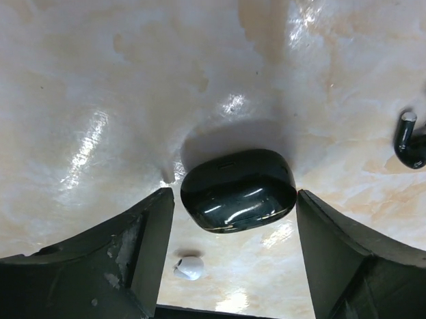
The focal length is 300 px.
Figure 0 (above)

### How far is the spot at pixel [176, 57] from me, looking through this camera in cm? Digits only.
10.6

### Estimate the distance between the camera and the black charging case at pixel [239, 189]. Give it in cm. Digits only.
13.0

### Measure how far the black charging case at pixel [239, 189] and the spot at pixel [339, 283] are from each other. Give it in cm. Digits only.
5.7

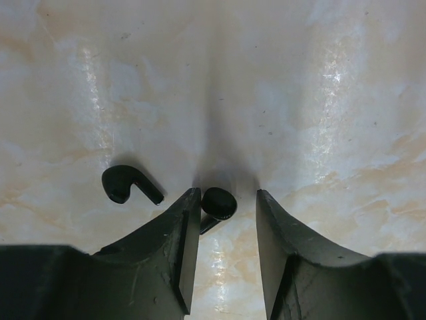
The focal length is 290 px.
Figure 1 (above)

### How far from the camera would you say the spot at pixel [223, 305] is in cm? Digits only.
19.1

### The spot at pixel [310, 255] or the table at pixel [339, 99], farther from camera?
table at pixel [339, 99]

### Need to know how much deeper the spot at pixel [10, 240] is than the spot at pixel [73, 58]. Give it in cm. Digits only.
4.2

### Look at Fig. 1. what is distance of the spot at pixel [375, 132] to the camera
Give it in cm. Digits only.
13.8

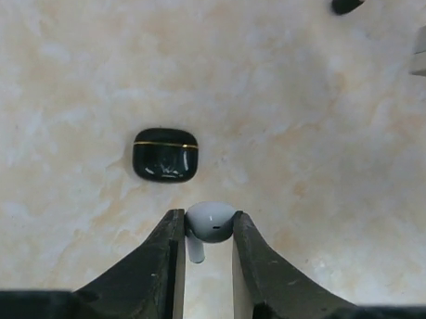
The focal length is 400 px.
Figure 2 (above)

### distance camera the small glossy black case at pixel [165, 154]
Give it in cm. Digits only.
31.9

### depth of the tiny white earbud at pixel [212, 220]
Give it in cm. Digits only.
13.5

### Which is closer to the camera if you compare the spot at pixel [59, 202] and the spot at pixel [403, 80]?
spot at pixel [59, 202]

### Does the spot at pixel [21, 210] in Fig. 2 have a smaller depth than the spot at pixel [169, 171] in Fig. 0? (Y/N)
N

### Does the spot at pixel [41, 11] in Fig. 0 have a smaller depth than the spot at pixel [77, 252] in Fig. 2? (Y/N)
Y

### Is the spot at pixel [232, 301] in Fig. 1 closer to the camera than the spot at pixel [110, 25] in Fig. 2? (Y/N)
Y

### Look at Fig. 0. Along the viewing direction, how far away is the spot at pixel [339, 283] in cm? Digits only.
8.5

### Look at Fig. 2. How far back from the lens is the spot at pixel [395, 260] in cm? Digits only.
36.6

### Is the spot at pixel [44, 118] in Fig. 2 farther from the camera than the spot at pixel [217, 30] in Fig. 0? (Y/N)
Y

